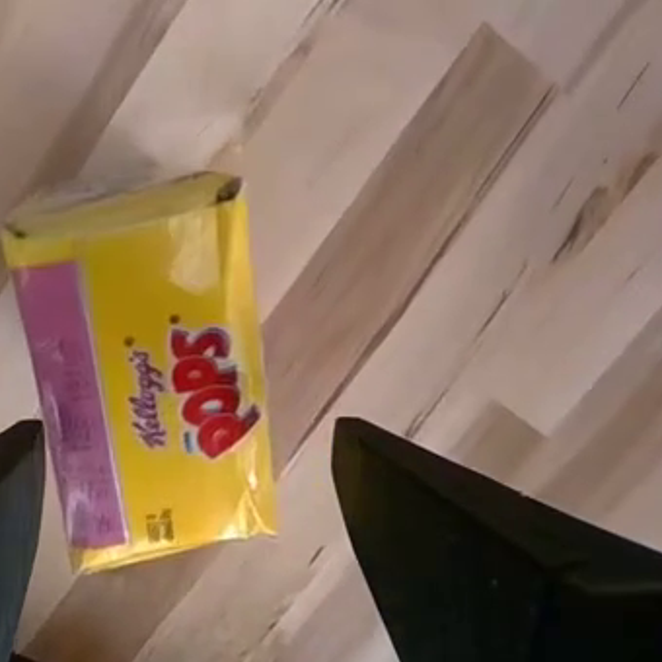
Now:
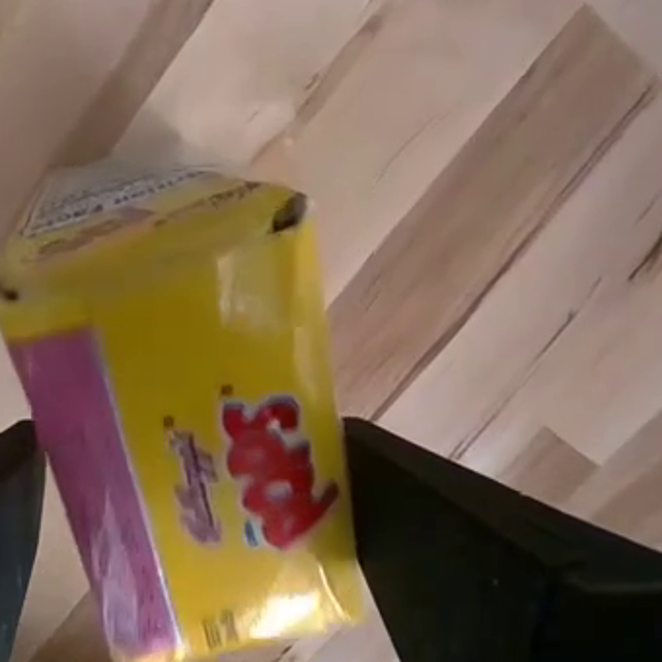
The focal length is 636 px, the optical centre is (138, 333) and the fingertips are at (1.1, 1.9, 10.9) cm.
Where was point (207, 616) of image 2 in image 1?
[150, 513]
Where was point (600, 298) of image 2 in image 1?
[529, 279]
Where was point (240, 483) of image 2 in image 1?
[181, 397]
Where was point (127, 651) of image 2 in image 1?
[84, 547]
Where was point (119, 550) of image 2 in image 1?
[83, 449]
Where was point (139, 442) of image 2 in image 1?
[105, 356]
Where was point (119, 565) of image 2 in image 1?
[82, 466]
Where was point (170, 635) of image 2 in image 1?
[119, 530]
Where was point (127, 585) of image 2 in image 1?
[87, 484]
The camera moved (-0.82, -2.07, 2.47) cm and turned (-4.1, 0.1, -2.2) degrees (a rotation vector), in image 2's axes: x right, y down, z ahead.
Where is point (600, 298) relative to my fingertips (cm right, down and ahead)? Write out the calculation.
Same point in image 1: (529, 279)
Lens distortion: small
Without the rotation = (529, 279) rotated by (4.1, -0.1, 2.2) degrees = (533, 248)
Disparity in x = 533 − 600 = -67 px
Pixels from centre = 533 − 138 = 395 px
Depth = (focal length × move right − pixels from centre × move ahead) / disparity = (636 × (-0.82) − 395 × 2.47) / (-67) = (-521.52 − 975.65) / (-67) = -1497.17 / (-67) = 22.3 cm
Right of the camera ≈ 16.4 cm
Down from the camera ≈ -1.2 cm
From the fingertips = (right, down, depth) − fingertips = (16.4, -1.2, 22.3) − (1.1, 1.9, 10.9) = (15.3, -3.1, 11.4) cm
Would closing now pinch that exact spot? no
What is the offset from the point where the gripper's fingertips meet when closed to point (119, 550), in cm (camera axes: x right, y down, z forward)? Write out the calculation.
Same point in image 1: (83, 449)
Lens distortion: small
Without the rotation = (83, 449) rotated by (4.1, -0.1, 2.2) degrees = (79, 400)
Disparity in y = 400 − 550 = -150 px
Pixels from centre = 400 − 333 = 67 px
Depth = (focal length × move down − pixels from centre × move ahead) / disparity = (636 × (-2.07) − 67 × 2.47) / (-150) = (-1316.52 − 165.49) / (-150) = -1482.01 / (-150) = 9.9 cm
Right of the camera = (x − centre x) × depth / focal length = (119 − 138) × 9.9 / 636 = -0.3 cm
Down from the camera = (y − centre y) × depth / focal length = (550 − 333) × 9.9 / 636 = 3.4 cm
From the fingertips = (right, down, depth) − fingertips = (-0.3, 3.4, 9.9) − (1.1, 1.9, 10.9) = (-1.4, 1.5, -1.0) cm
Would closing now pinch that exact spot? maybe
